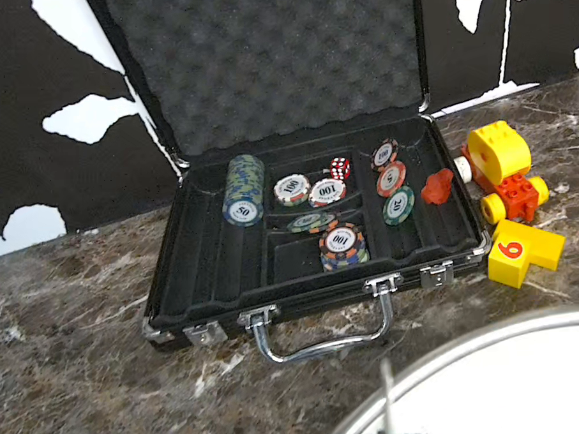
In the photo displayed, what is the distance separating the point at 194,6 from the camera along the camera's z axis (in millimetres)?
432

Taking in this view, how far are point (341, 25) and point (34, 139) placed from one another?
34.6 cm

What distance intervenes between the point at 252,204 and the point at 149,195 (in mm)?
189

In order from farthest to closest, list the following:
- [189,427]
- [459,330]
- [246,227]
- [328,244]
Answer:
[246,227]
[328,244]
[189,427]
[459,330]

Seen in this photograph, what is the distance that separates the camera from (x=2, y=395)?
1.440 ft

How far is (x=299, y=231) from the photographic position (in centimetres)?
44.1

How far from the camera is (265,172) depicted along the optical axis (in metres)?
0.495

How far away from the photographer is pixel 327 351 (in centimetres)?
35.3

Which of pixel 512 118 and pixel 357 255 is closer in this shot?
pixel 357 255

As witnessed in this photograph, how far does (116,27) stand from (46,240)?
0.286m

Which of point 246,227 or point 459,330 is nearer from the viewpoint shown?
point 459,330

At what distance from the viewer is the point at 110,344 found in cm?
43.8

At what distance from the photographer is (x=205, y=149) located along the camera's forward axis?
52.7 centimetres

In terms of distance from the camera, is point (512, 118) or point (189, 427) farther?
point (512, 118)

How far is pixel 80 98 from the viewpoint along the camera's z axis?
514 millimetres

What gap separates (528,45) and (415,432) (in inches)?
20.55

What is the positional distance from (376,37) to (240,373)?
32.8cm

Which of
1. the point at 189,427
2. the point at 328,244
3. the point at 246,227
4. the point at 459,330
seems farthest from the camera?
the point at 246,227

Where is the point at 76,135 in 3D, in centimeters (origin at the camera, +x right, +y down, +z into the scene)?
(-22.0, -8.4, 53.8)

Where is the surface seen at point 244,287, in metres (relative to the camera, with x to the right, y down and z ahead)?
(-0.035, 0.058, 0.401)

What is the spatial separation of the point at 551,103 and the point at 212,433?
0.495 meters

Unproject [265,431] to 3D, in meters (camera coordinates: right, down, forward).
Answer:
(-0.014, 0.146, 0.330)

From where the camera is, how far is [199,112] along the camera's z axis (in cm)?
50.0
